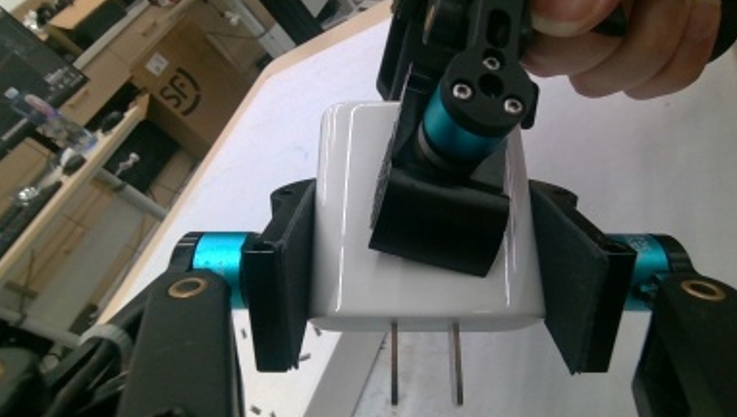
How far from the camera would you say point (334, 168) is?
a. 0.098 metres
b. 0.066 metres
a
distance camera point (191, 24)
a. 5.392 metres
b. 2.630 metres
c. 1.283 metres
b
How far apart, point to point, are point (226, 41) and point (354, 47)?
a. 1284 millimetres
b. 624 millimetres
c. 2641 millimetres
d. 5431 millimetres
c
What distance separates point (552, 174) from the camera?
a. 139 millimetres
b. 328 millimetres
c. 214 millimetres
c
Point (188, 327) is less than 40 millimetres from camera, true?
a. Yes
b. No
b
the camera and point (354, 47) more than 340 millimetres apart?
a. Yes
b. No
a
